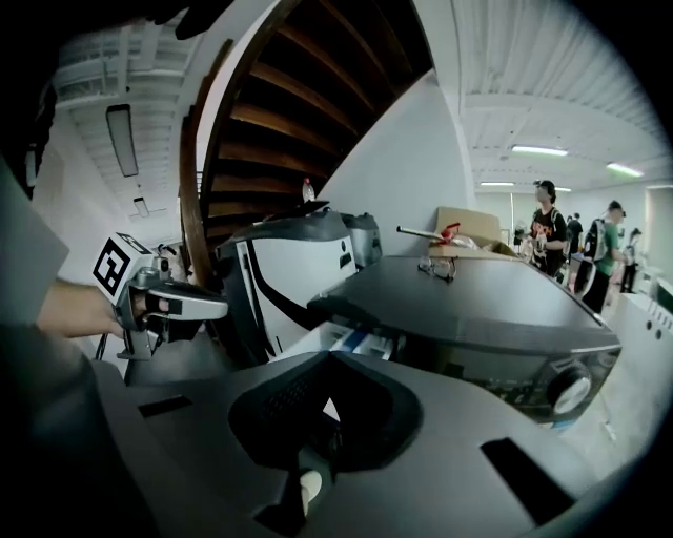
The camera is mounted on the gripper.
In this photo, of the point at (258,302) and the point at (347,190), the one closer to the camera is the point at (258,302).
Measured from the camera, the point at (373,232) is 50.9 inches away.
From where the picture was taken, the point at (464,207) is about 45.2 inches away.
